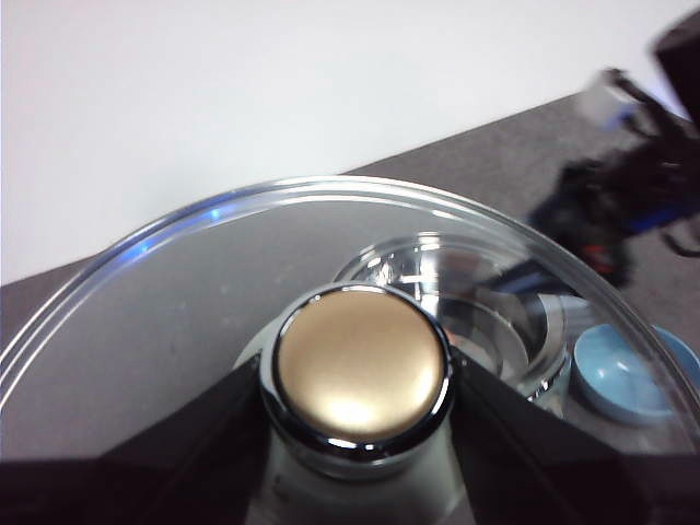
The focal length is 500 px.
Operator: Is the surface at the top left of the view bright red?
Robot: No, it is white.
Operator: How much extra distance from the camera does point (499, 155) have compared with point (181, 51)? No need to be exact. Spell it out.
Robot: two hundred twenty-six millimetres
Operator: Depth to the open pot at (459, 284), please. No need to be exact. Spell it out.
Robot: two hundred eleven millimetres
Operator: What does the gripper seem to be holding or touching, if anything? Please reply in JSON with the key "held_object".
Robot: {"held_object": "knob of a clear glass lid"}
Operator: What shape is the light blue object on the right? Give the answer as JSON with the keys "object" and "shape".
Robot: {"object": "light blue bowl-like item", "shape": "round"}
